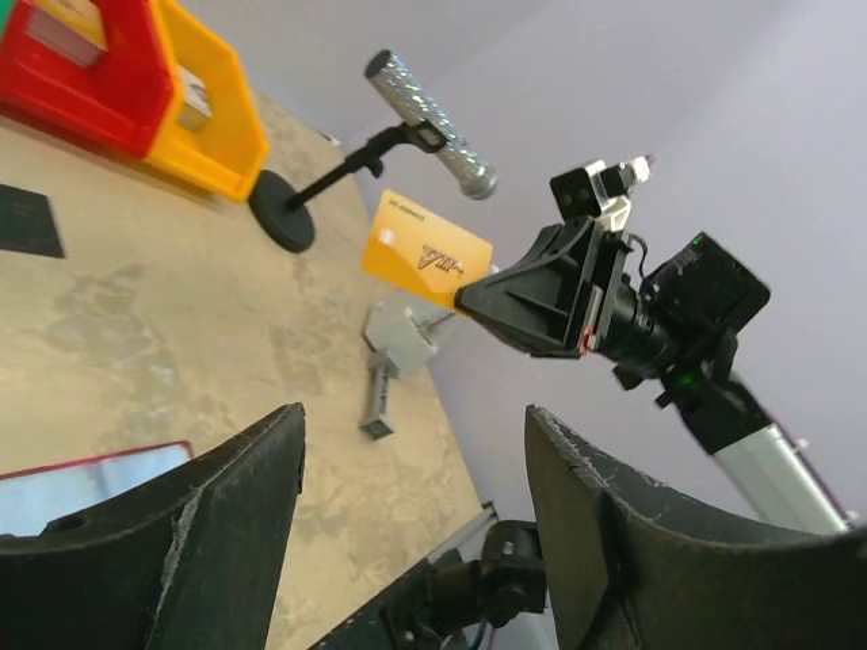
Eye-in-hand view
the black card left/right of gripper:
left
